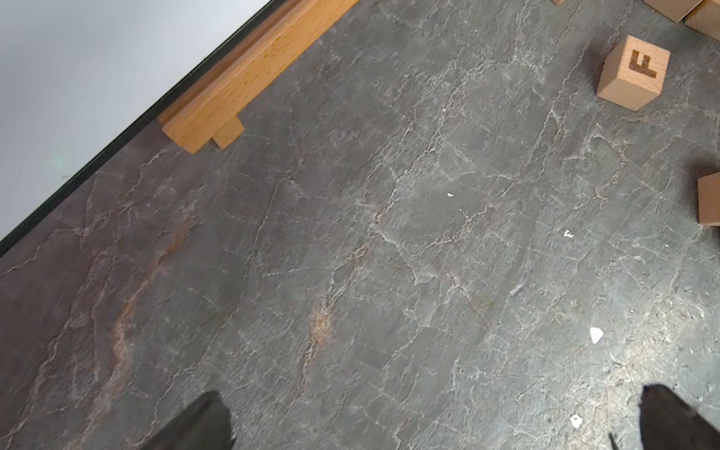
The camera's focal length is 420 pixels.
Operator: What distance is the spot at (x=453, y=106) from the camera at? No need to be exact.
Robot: 27 cm
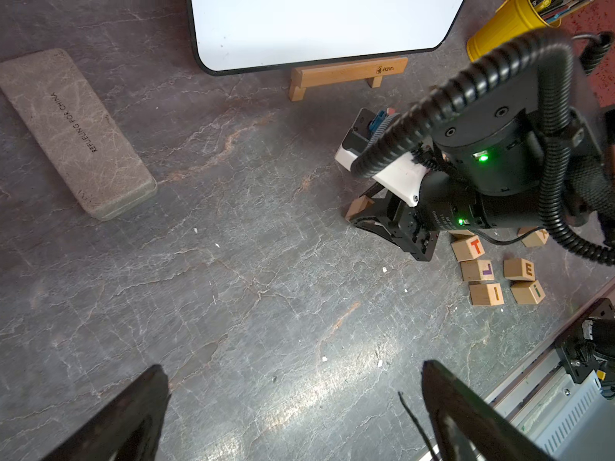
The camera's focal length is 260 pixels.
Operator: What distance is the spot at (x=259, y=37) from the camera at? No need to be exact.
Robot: 28 cm
